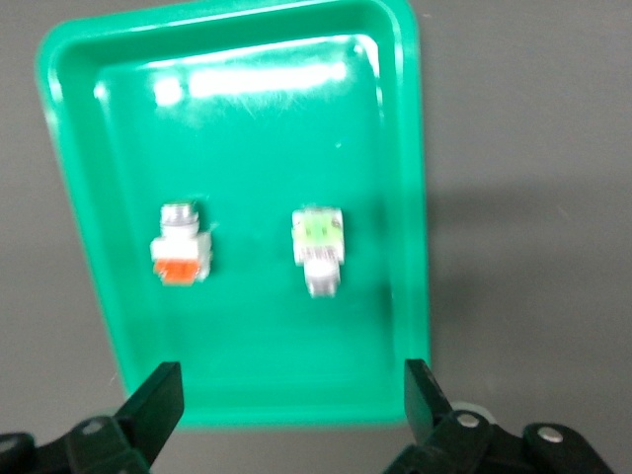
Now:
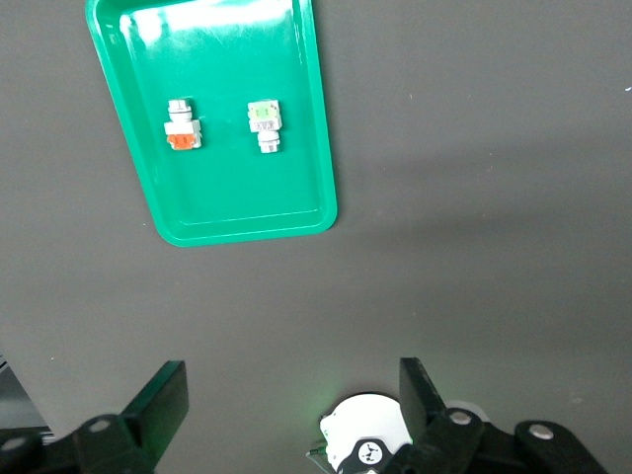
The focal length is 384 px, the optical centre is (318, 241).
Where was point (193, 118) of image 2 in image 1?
[200, 232]
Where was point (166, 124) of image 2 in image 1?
[155, 243]
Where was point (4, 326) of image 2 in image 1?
out of view
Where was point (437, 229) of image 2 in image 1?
[590, 419]
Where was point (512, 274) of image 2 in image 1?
out of view
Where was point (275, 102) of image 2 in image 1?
[337, 214]
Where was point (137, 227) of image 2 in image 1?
[101, 384]
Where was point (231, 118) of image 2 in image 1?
[262, 233]
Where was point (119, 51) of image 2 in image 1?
[90, 125]
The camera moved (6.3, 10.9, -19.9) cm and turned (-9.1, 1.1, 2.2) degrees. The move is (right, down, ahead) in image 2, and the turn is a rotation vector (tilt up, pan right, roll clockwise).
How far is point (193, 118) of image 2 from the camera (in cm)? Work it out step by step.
In image 1: (200, 232)
Lens distortion: small
With the camera's turn undone = (200, 232) rotated by (9.1, -1.1, -2.2) degrees = (188, 175)
Parallax in y = 175 - 118 = 57 px
Pixels from centre = 175 - 241 = -66 px
Depth = (focal length · move down - pixels from centre · move ahead) / parallax = (384 · 10.9 - (-66) · (-19.9)) / 57 = (4185.6 - 1313.4) / 57 = 2872.2 / 57 = 50.4 cm
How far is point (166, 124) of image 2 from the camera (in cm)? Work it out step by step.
In image 1: (155, 243)
Lens distortion: small
With the camera's turn undone = (155, 243) rotated by (9.1, -1.1, -2.2) degrees = (143, 188)
Parallax in y = 188 - 124 = 64 px
Pixels from centre = 188 - 241 = -53 px
Depth = (focal length · move down - pixels from centre · move ahead) / parallax = (384 · 10.9 - (-53) · (-19.9)) / 64 = (4185.6 - 1054.7) / 64 = 3130.9 / 64 = 48.9 cm
